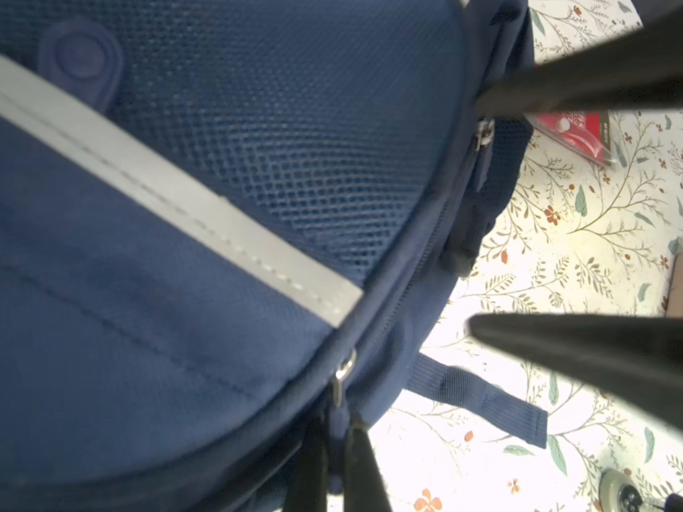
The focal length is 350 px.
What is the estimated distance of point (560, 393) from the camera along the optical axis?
0.281 m

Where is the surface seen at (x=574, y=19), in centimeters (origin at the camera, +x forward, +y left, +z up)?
(43.7, -29.5, 28.2)

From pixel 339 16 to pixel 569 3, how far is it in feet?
1.709

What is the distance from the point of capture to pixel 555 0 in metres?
0.430

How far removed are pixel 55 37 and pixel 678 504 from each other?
0.380 meters

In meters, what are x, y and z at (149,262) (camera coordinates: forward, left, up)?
(0.062, 0.035, -0.001)

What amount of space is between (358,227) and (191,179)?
36 mm

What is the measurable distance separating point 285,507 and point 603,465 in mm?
318

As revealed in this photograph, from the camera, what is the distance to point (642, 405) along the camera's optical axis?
0.086m

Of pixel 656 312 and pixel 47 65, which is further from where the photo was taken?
pixel 656 312

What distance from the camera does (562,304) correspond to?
0.306 m

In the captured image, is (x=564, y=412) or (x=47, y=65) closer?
(x=47, y=65)

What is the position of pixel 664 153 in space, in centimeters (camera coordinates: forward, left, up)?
(44.5, -40.5, 12.1)

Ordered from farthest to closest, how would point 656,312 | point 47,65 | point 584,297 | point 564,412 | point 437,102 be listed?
point 656,312, point 584,297, point 564,412, point 437,102, point 47,65

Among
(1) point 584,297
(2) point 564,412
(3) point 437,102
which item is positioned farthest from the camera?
(1) point 584,297

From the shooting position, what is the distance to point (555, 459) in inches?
10.41

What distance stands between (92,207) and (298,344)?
44 mm

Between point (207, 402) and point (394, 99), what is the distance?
0.257ft

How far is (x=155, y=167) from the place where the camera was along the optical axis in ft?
0.209

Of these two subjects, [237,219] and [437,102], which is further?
[437,102]

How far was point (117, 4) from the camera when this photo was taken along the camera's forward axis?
68 mm

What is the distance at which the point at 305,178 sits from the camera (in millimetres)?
76

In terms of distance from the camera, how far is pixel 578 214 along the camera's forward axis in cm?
34.4
